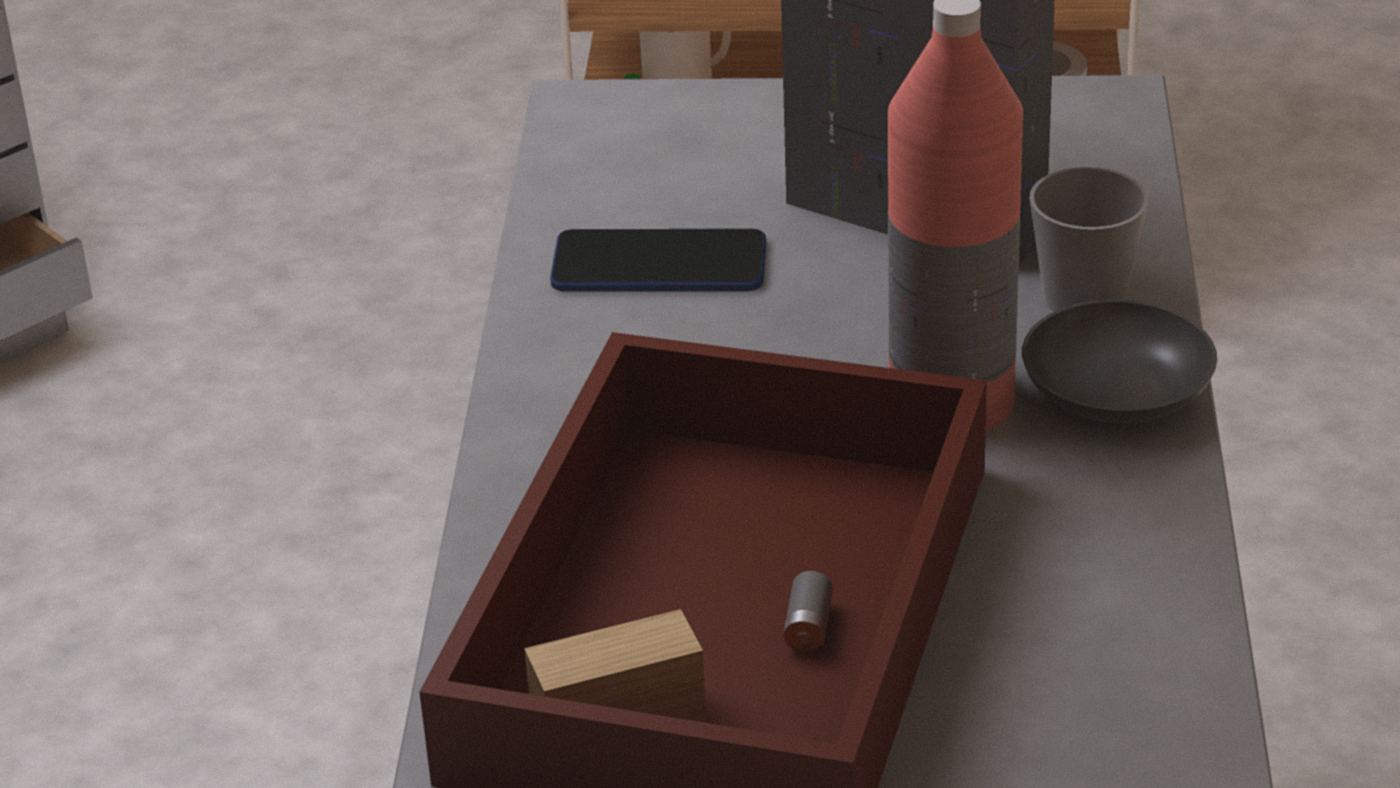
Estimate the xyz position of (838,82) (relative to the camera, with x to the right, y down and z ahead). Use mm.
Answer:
(103, -231, 2188)

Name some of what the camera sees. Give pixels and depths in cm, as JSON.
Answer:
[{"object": "bottle", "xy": [955, 212], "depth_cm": 192.3}, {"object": "cup", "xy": [1086, 233], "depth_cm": 207.9}]

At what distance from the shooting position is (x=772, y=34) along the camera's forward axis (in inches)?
141.23

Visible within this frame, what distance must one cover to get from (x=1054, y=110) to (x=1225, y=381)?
121.0cm

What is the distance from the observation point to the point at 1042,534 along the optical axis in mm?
1936

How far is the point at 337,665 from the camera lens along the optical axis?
10.376 feet

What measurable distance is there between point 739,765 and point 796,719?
0.390 feet

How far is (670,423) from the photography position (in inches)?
79.93

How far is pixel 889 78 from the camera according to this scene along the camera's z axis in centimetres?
215.9

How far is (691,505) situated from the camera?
6.468ft

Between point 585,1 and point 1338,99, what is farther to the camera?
point 1338,99

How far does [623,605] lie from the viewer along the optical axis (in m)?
1.89

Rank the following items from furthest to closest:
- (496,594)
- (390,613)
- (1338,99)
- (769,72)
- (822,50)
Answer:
(1338,99) → (769,72) → (390,613) → (822,50) → (496,594)

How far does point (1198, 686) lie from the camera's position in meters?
1.81

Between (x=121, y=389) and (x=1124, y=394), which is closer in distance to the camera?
(x=1124, y=394)

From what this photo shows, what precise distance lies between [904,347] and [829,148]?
0.894 ft

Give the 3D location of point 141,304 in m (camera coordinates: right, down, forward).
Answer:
(-0.711, -0.114, 3.749)

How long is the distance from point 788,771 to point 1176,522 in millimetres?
397
